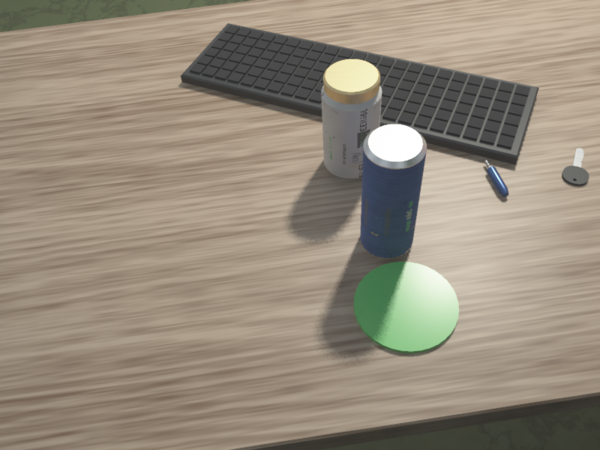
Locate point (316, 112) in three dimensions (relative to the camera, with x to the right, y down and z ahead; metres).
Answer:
(0.020, -0.138, 0.713)

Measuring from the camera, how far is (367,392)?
1.616 ft

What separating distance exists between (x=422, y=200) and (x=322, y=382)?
0.231 metres

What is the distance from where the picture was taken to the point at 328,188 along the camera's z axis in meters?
0.642

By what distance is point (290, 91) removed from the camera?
72.6cm

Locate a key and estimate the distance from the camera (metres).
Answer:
(576,171), 0.632 metres

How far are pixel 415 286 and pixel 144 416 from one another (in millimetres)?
269

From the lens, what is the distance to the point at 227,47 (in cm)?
79.3

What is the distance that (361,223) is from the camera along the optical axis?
0.564m

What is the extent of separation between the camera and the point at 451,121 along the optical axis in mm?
675

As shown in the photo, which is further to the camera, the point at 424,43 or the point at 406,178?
the point at 424,43

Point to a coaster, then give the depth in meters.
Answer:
[406,307], 0.537 meters

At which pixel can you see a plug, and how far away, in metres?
[496, 180], 0.622 metres

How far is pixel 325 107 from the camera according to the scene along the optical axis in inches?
22.98

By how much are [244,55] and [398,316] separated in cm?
42.9

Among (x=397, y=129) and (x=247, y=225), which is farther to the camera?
(x=247, y=225)

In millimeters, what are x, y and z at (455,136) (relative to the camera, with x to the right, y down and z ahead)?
(177, -100, 662)

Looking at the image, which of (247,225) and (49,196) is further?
(49,196)

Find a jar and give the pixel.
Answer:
(349, 114)

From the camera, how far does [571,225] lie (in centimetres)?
59.1

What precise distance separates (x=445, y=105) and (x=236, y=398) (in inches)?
16.40
